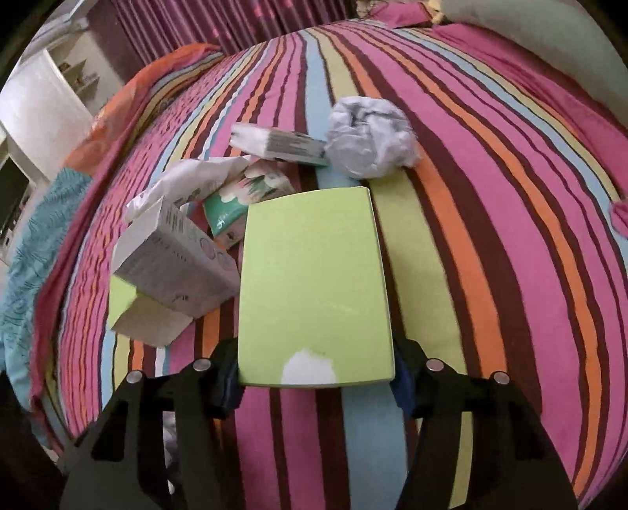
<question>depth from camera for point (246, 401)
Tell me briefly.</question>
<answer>It's 12.7 cm away.</answer>
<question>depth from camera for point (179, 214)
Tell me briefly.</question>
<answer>It's 12.4 cm away.</answer>
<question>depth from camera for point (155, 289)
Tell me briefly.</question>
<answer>It's 12.5 cm away.</answer>
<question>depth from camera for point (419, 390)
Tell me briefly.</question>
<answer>It's 6.6 cm away.</answer>
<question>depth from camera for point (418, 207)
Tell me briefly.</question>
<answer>It's 15.6 cm away.</answer>
